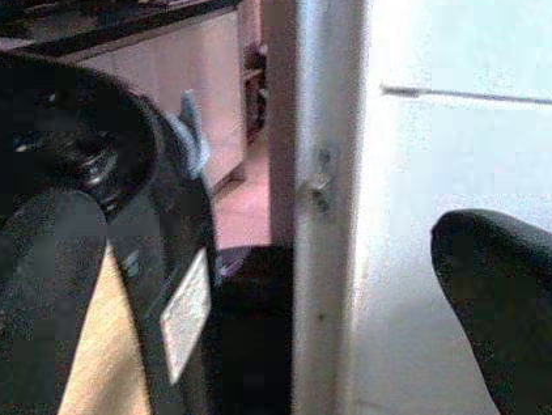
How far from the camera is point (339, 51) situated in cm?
30.8

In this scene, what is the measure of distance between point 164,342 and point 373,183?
0.167 metres

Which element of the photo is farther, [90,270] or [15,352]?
[90,270]

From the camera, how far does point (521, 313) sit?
0.081 metres

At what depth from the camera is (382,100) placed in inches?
12.46

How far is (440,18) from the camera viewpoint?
0.290m

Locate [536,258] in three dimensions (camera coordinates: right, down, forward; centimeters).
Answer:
(3.6, 0.7, 7.8)

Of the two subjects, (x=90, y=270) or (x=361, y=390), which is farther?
(x=361, y=390)

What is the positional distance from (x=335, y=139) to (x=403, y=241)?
81 mm

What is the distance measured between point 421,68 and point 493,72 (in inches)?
1.47

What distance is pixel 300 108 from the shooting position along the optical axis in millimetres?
346

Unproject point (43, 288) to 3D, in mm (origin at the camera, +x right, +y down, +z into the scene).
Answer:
(-33, 12, 74)

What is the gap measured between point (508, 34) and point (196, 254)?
20.3cm

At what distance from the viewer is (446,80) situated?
1.000ft

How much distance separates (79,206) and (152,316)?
15.2cm

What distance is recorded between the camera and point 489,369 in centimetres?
9.2

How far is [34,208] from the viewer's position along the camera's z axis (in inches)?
3.34

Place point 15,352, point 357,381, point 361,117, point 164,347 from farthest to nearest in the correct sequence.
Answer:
1. point 357,381
2. point 361,117
3. point 164,347
4. point 15,352

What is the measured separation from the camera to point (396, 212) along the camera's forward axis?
0.349m

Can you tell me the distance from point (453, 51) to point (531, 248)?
24.2 cm

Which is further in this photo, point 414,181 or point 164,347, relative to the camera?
point 414,181

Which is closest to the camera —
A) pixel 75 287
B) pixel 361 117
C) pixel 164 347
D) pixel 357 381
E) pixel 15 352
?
pixel 15 352

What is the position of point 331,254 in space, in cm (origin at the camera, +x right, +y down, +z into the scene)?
(3.9, 3.3, 39.0)
